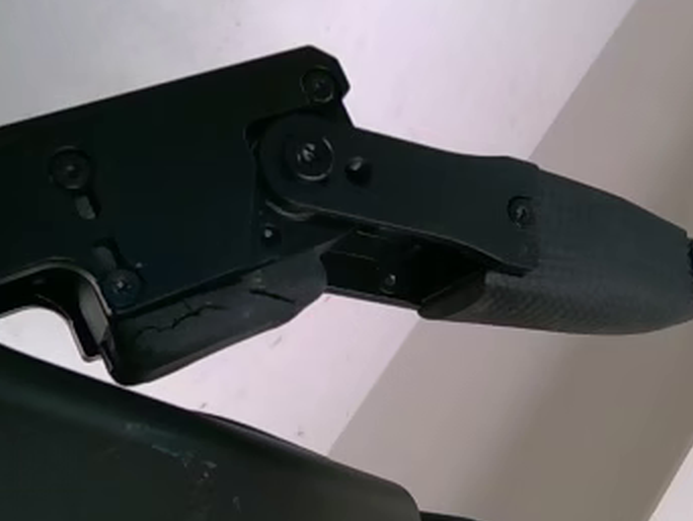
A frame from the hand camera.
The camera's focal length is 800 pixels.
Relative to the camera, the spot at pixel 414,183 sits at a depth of 9.0 centimetres.
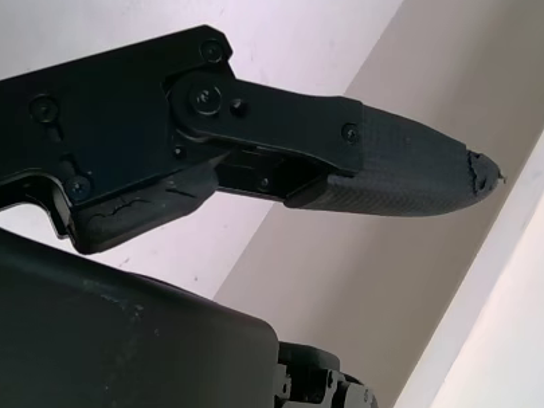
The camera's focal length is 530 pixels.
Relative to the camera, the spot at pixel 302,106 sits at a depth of 8.9 centimetres.
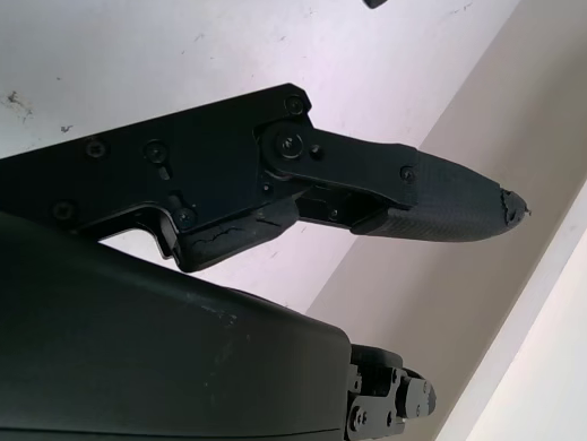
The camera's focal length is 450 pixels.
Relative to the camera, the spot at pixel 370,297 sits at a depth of 82.4 centimetres.
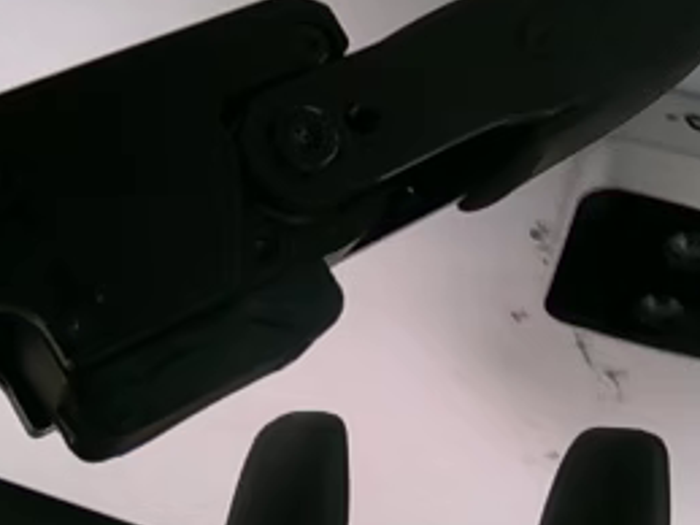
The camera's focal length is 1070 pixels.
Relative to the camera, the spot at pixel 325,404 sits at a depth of 29.2 centimetres.
